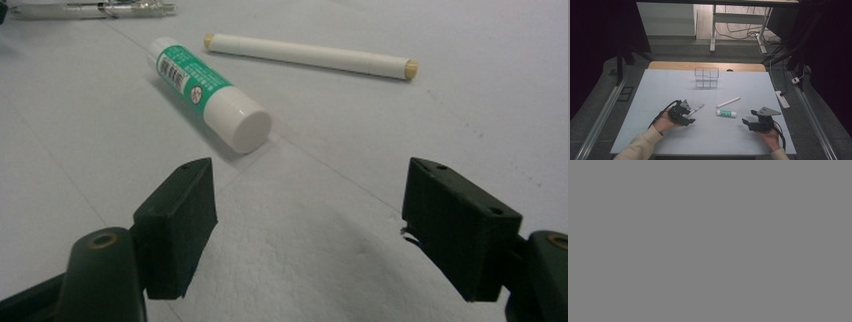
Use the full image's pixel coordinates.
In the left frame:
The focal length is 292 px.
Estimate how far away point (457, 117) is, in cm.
16.6
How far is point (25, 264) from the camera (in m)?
0.122
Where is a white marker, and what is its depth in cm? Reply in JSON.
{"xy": [308, 55], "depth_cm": 19.4}
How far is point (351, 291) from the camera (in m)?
0.112
